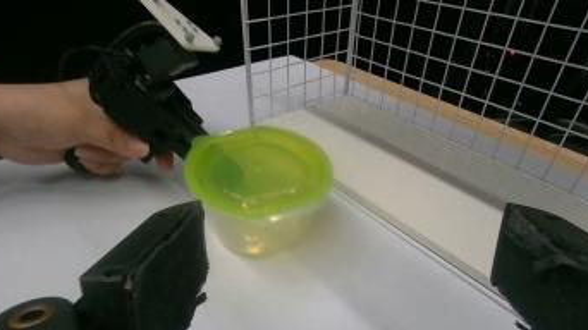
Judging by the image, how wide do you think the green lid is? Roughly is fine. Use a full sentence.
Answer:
The green lid measures 11 cm across.
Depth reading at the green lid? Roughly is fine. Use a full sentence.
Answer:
The green lid appears at a camera distance of 30 cm.
